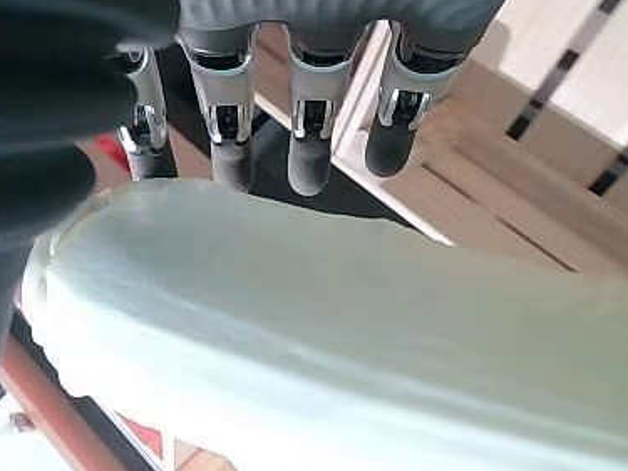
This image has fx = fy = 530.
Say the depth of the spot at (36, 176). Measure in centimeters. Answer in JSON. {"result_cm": 6}
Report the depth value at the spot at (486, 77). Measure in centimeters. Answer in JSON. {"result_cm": 50}
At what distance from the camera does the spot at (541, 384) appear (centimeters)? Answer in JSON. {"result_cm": 12}
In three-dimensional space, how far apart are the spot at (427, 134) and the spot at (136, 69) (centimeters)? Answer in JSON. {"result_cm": 40}
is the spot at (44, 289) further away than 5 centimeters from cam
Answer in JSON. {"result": true}
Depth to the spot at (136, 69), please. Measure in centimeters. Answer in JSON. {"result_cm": 11}
